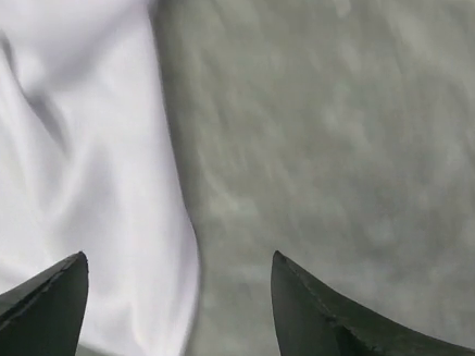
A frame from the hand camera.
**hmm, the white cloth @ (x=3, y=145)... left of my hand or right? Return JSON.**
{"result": "left"}

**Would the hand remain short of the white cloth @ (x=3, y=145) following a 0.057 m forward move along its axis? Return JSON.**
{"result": true}

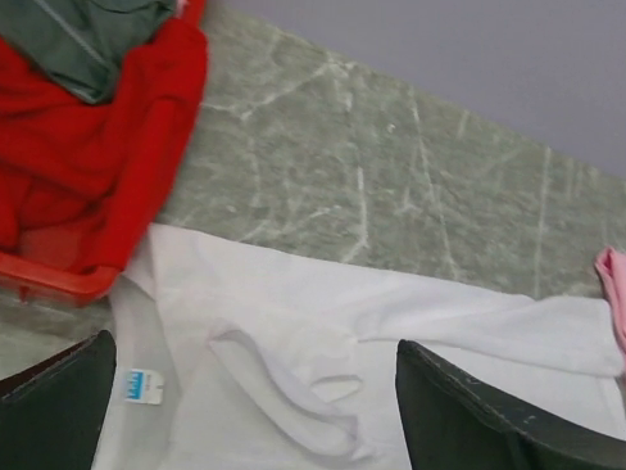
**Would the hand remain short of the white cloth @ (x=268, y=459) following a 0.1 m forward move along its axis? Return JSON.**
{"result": false}

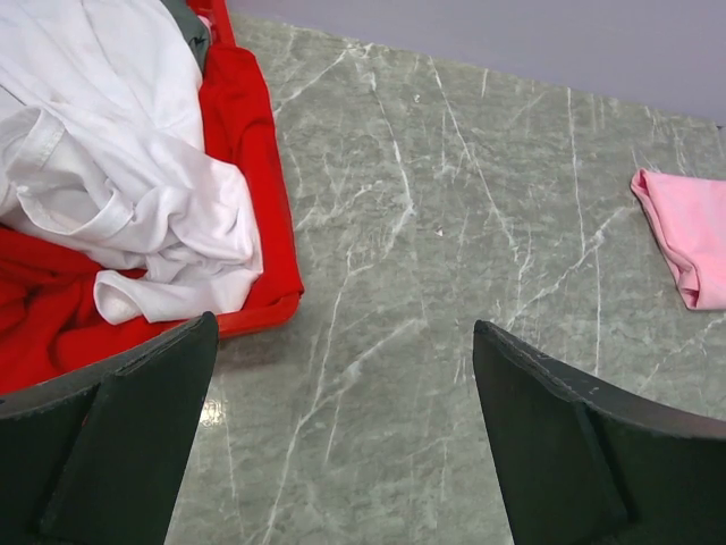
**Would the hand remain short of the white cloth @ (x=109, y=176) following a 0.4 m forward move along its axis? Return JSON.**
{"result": false}

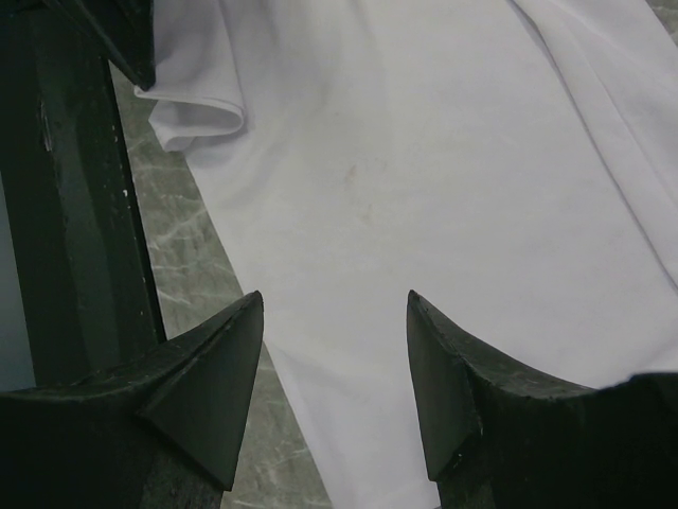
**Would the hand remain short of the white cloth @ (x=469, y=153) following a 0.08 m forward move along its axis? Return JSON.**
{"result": true}

